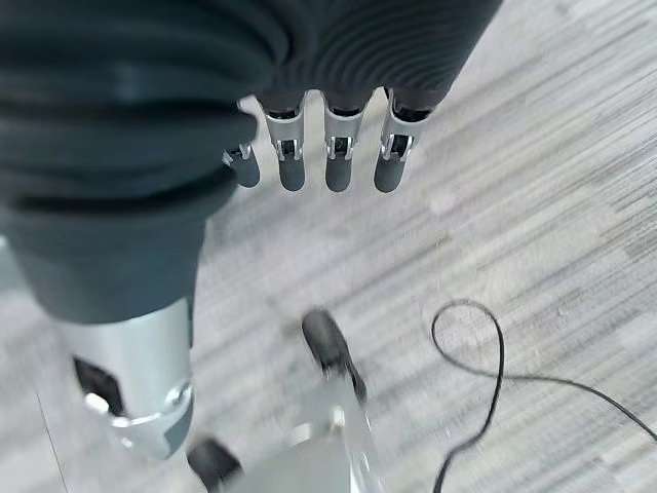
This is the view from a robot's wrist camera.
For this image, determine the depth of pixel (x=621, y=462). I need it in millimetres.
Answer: Close to 537 mm.
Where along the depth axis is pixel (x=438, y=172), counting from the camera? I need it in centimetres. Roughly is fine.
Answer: I'd say 64 cm.
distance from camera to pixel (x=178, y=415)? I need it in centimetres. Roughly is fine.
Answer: The depth is 9 cm.
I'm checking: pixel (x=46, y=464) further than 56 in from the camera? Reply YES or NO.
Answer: NO
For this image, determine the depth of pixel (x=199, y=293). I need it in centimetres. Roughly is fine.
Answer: Maybe 67 cm.
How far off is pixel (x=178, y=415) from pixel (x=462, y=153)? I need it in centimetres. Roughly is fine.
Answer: I'd say 69 cm.
